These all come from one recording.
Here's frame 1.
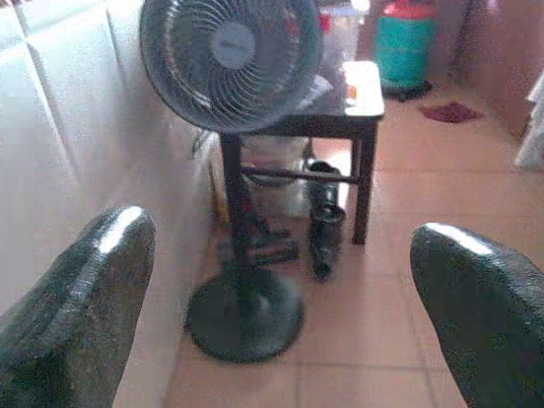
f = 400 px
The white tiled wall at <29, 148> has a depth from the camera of 379 millimetres.
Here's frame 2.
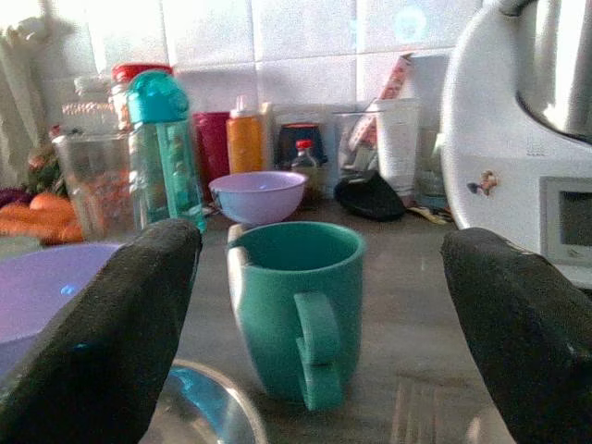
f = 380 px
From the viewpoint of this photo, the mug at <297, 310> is 187 millimetres away.
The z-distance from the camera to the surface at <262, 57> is 691 millimetres.
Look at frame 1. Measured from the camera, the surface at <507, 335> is 68 millimetres away.
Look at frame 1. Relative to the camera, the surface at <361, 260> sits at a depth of 1114 millimetres.
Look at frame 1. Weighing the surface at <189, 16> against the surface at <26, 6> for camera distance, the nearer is the surface at <26, 6>.
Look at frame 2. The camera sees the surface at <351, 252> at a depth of 230 millimetres.
